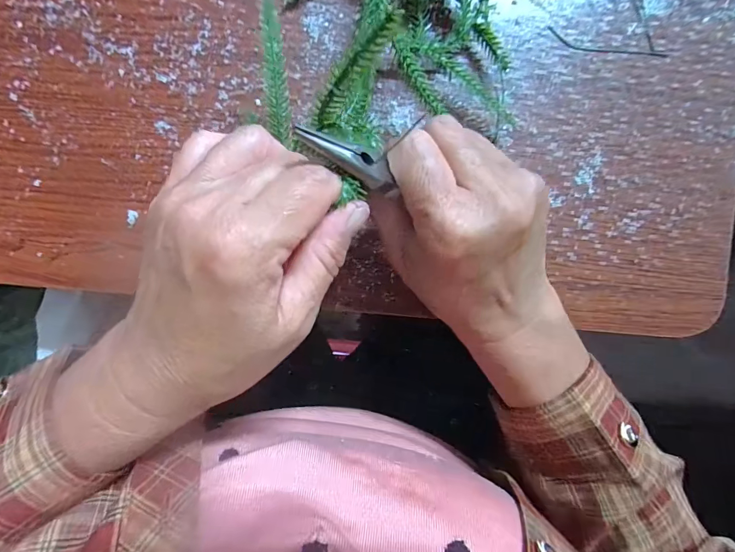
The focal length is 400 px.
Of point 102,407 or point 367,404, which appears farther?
point 367,404

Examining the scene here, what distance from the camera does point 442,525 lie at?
0.171 m

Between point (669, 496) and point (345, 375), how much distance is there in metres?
0.280

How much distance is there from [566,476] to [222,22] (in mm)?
319

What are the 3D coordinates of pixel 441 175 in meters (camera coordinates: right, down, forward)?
(0.029, -0.040, 0.160)

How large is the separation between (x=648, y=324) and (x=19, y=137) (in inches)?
15.32

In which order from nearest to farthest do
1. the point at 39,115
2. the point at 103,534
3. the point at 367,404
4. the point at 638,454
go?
the point at 103,534, the point at 638,454, the point at 39,115, the point at 367,404

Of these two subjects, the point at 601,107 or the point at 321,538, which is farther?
the point at 601,107

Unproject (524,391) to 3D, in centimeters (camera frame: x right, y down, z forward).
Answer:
(8.0, 5.9, 20.6)

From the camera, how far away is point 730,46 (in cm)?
24.7

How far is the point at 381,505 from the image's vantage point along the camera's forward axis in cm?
17.3

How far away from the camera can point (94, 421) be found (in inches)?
6.07

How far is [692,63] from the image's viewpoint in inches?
9.67

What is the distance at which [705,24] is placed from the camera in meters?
0.245

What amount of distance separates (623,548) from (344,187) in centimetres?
23.6

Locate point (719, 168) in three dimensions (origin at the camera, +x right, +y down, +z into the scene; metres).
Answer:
(0.217, -0.066, 0.249)

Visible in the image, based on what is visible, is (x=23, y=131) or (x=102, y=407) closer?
(x=102, y=407)

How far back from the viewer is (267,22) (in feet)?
0.620

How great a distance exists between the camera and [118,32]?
0.752 ft

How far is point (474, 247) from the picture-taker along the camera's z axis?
159mm

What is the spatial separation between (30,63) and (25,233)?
9.5 cm

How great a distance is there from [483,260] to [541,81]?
14.2 centimetres

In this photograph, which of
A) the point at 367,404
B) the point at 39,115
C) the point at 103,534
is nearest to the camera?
the point at 103,534
